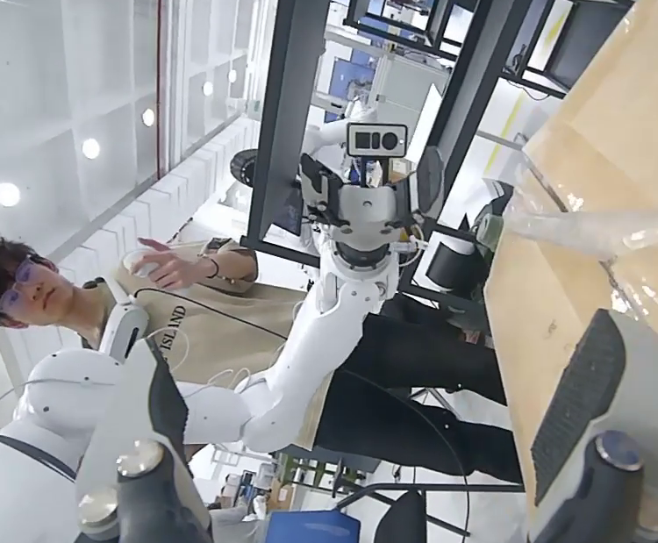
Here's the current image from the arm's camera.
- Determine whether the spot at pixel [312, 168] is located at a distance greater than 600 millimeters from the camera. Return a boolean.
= false
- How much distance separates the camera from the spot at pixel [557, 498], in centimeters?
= 6.5
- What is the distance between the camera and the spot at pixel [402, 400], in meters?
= 0.944
